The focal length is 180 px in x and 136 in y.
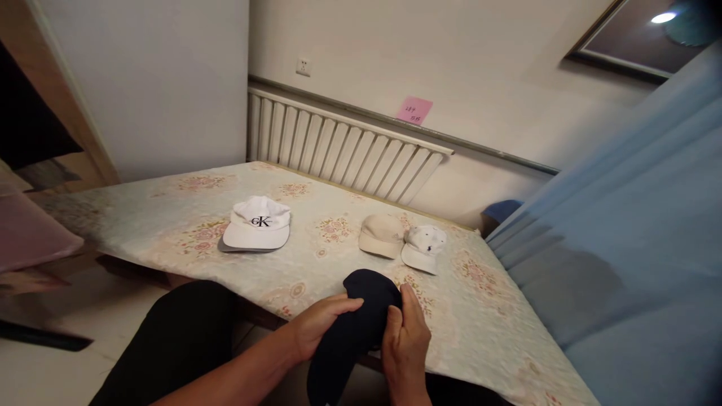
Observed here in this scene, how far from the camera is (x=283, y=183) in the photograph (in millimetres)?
977

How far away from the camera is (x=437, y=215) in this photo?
123.9 cm

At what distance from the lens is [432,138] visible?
3.110 ft

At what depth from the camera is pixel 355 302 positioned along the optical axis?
26.9cm

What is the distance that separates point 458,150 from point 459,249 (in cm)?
68.3

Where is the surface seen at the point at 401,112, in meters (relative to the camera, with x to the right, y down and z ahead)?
(0.217, -0.631, 0.947)

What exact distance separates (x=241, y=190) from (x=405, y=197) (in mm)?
920

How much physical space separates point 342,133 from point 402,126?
0.342 meters

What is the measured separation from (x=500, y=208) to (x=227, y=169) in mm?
1554

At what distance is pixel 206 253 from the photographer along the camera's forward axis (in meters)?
0.473

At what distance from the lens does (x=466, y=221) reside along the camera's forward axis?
3.978 feet

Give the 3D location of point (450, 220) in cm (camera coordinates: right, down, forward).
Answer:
(60.9, 15.3, 122.3)

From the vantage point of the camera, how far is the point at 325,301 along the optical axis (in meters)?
0.266

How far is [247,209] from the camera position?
0.540 meters

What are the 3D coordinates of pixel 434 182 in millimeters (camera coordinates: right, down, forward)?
(457, -170, 1113)

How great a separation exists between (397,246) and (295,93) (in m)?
1.154

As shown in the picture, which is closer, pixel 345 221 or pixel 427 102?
pixel 345 221

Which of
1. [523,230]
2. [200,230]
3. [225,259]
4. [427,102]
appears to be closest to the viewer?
[225,259]

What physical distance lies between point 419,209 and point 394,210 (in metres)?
0.259

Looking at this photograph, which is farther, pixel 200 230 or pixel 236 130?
pixel 236 130

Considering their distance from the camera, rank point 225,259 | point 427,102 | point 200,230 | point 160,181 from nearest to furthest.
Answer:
point 225,259 → point 200,230 → point 160,181 → point 427,102

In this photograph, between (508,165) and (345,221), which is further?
(508,165)

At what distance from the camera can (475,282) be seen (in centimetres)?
67.7
